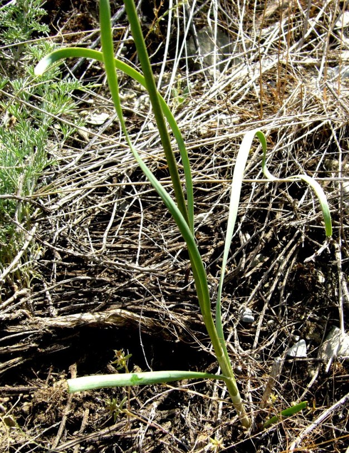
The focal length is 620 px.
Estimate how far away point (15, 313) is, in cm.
60.1
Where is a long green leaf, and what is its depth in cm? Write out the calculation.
Pixel: (234, 218)
Edges: (227, 358), (249, 131)
Size in the image = √((249 - 227)² + (358 - 131)²) = 228 px
Actual size ≈ 17.8 cm
Depth = focal length · actual size / size in the image = 620 · 17.8 / 228 = 48.4 cm
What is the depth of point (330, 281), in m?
0.652
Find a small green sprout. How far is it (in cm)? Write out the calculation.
Pixel: (286, 413)
Edges: (263, 426), (307, 402)
Size in the image = √((307 - 263)² + (426 - 402)²) = 50 px
Actual size ≈ 4.0 cm
Depth = focal length · actual size / size in the image = 620 · 4.0 / 50 = 49.6 cm
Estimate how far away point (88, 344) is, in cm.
61.4
